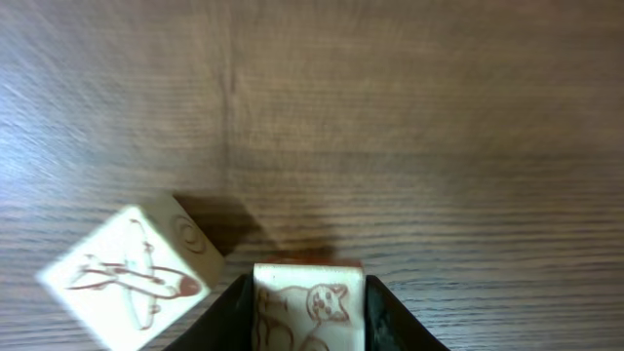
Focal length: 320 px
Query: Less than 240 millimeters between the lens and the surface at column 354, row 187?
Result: Yep
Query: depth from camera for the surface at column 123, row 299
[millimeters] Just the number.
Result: 79
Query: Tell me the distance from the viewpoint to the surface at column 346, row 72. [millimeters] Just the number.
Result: 117
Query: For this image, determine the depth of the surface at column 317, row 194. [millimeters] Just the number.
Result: 117
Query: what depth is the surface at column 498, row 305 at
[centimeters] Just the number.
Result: 13.1
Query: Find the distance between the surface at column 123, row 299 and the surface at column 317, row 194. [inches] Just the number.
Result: 2.6
